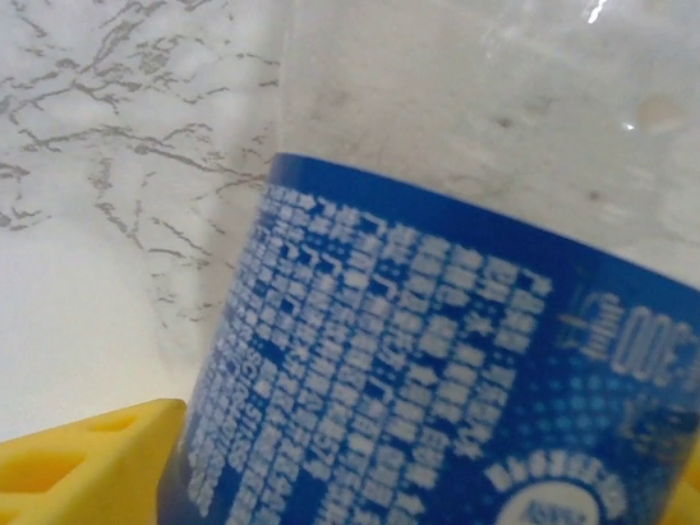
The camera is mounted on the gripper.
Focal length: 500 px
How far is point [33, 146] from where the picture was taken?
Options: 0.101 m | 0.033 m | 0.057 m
0.101 m
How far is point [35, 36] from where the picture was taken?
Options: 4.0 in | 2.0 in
4.0 in
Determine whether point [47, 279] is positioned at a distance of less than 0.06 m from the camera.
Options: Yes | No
No
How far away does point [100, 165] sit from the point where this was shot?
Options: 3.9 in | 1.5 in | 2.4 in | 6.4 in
3.9 in
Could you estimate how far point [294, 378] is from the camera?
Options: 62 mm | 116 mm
62 mm
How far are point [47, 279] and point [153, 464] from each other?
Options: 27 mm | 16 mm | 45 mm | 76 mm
45 mm
